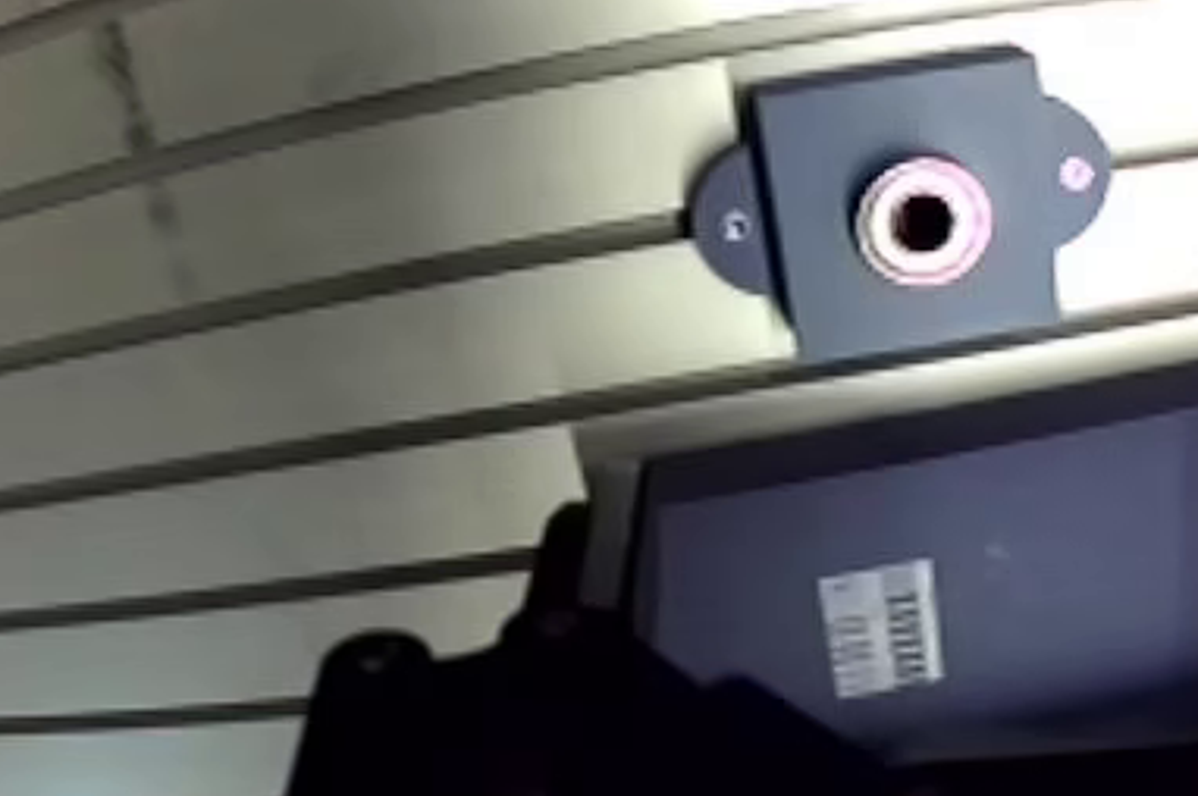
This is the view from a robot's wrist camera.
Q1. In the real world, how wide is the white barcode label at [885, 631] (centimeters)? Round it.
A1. 4 centimeters

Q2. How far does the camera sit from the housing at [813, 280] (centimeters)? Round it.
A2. 32 centimeters

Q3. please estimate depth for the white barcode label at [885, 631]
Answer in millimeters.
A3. 385 millimeters

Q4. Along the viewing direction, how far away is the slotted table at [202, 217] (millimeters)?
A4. 330 millimeters

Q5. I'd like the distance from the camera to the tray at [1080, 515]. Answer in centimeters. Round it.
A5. 37 centimeters

